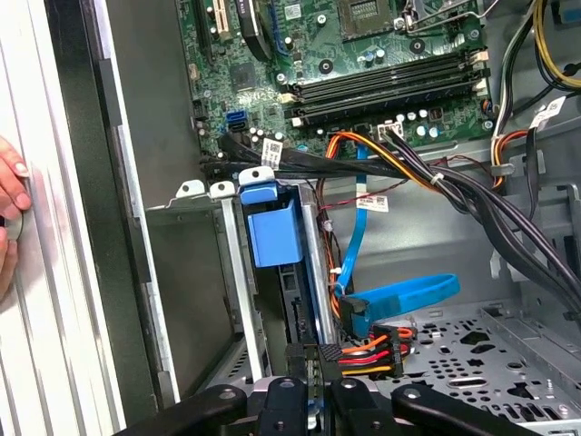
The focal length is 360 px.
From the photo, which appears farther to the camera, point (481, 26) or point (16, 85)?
point (16, 85)

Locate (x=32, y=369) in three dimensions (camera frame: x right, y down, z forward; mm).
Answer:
(-278, 160, 386)

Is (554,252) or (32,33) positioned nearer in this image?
(554,252)

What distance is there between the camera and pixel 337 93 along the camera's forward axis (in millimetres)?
296

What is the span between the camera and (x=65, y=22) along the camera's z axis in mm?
165

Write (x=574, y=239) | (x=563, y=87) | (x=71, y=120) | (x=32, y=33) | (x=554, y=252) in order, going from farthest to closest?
(x=32, y=33), (x=574, y=239), (x=563, y=87), (x=554, y=252), (x=71, y=120)

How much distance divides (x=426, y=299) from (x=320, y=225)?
0.275ft

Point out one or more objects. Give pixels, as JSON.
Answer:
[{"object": "flat blue cable", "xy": [408, 293]}]

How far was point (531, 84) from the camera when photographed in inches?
11.22

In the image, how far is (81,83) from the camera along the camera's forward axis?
0.165 metres

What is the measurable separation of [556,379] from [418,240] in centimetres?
14.4

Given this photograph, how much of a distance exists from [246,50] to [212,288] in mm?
206

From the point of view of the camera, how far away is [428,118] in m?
0.289

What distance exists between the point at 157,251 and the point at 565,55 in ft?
1.118

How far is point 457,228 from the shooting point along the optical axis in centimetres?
31.0

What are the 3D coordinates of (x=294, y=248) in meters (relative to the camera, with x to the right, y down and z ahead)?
(0.003, 0.013, 0.173)

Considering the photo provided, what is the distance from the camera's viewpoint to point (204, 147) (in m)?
0.317

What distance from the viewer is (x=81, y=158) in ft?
0.550
